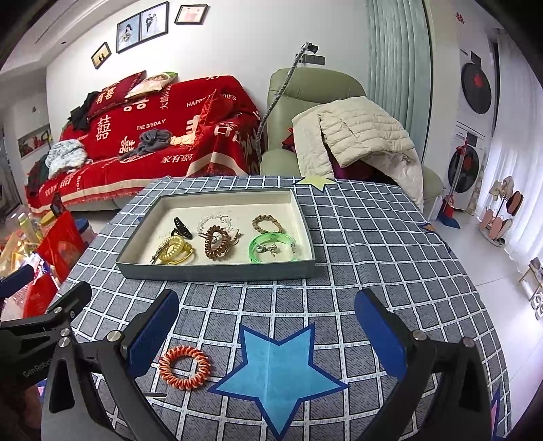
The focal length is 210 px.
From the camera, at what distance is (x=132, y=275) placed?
26.8 cm

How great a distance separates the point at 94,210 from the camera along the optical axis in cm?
130.0

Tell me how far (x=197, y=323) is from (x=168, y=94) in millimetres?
1858

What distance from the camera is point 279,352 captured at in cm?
19.7

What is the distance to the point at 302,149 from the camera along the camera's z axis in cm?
79.5

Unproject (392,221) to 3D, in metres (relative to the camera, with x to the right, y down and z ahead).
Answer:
(0.272, -0.022, 0.389)

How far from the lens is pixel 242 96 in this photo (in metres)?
1.413

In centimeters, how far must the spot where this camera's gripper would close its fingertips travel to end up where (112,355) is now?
9.8

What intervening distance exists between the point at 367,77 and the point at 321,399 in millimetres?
2163

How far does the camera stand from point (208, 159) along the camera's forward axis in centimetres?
99.5

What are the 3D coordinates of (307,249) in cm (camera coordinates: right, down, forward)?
(6.2, 2.5, 30.1)

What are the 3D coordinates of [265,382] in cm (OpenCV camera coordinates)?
(0.0, 15.1, 16.9)

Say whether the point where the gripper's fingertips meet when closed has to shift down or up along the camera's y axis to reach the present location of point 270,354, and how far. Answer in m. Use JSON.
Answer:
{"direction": "down", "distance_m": 0.094}

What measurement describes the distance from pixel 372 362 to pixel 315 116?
89.0cm

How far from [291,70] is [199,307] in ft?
3.094

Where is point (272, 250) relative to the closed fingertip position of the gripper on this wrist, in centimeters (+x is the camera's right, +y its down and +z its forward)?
(0.9, -0.7, 19.1)

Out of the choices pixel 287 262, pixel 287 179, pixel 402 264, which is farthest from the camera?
pixel 287 179

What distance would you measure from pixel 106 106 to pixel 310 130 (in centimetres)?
196.9

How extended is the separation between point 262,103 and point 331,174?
126.9cm

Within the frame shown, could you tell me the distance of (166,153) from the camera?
1147 mm

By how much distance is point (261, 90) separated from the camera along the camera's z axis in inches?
58.98

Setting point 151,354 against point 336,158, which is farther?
point 336,158

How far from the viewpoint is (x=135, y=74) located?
1.311 m

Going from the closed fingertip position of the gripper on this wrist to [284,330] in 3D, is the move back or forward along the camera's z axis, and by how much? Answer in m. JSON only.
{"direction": "forward", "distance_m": 0.090}

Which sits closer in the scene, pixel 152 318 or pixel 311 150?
pixel 152 318

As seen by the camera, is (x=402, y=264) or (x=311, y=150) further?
(x=311, y=150)

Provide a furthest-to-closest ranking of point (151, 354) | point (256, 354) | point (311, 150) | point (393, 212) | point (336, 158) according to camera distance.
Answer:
1. point (311, 150)
2. point (336, 158)
3. point (393, 212)
4. point (256, 354)
5. point (151, 354)
